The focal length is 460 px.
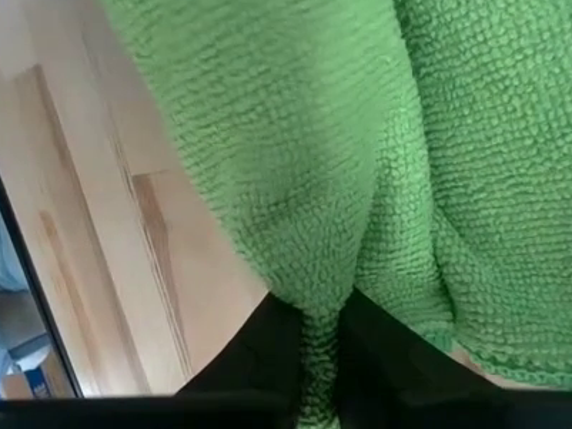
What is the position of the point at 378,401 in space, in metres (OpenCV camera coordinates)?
(0.013, 0.026, 0.064)

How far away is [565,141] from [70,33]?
0.172 m

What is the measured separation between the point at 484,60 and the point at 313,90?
35 mm

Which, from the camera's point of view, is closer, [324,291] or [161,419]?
[161,419]

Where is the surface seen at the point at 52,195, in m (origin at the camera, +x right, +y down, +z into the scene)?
(-0.121, -0.010, 0.235)

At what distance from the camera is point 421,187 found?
0.104 metres

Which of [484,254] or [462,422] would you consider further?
[484,254]

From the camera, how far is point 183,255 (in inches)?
7.14

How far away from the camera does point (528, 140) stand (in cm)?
9.4

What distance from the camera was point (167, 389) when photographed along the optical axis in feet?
0.747

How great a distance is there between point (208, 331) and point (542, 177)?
0.448 feet

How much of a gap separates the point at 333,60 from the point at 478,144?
0.119ft

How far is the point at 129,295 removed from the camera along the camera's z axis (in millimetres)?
219

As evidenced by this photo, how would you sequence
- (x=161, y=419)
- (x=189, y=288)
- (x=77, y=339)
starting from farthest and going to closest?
(x=77, y=339) > (x=189, y=288) > (x=161, y=419)

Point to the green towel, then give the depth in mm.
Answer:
(323,300), 90 mm

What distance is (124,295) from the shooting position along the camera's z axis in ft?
0.730

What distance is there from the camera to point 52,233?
0.249 metres

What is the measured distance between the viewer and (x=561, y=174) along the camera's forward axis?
0.093 metres
